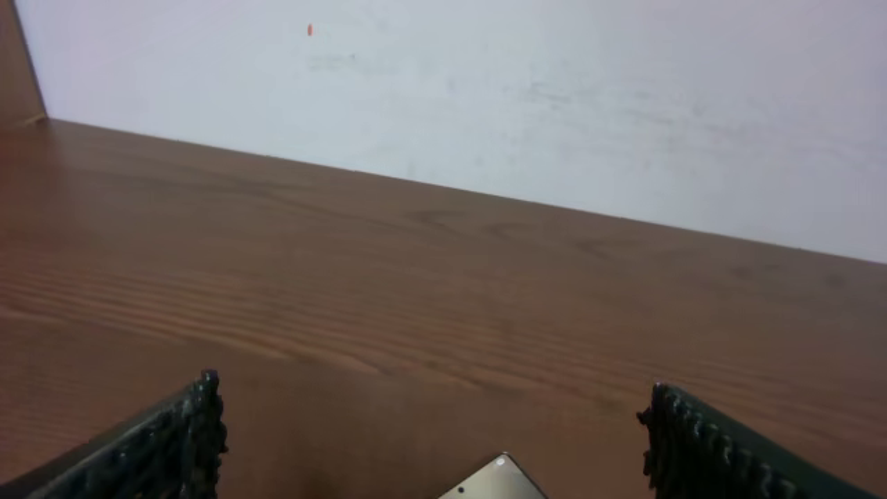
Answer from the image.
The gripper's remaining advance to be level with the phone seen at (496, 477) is 0.10 m.
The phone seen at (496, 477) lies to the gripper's right.
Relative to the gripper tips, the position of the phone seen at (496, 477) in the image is lower.
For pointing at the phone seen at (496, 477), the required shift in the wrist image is down.
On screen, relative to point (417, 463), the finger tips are higher.
